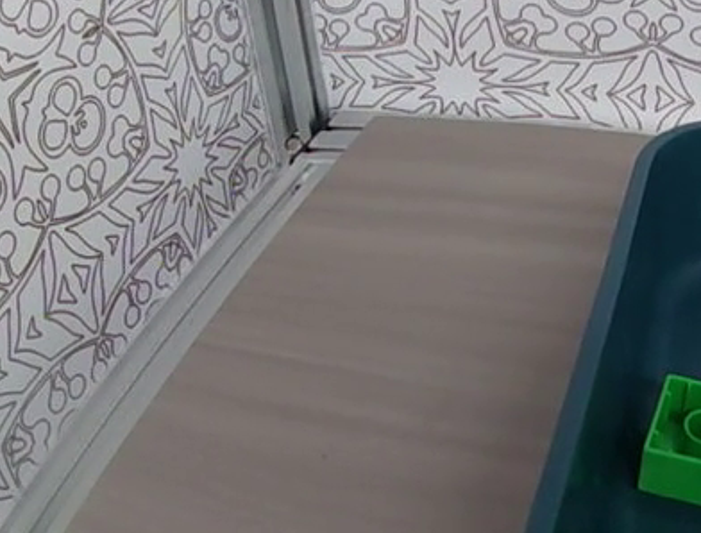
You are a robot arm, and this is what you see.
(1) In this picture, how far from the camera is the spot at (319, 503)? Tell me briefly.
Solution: Estimated at 9.1 in.
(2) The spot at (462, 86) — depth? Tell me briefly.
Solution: Somewhere near 18.3 in.
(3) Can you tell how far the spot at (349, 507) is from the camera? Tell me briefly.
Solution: Close to 9.1 in.
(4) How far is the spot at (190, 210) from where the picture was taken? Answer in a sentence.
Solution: It's 16.6 in away.
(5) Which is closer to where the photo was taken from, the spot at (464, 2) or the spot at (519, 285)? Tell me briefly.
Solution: The spot at (519, 285), I think.
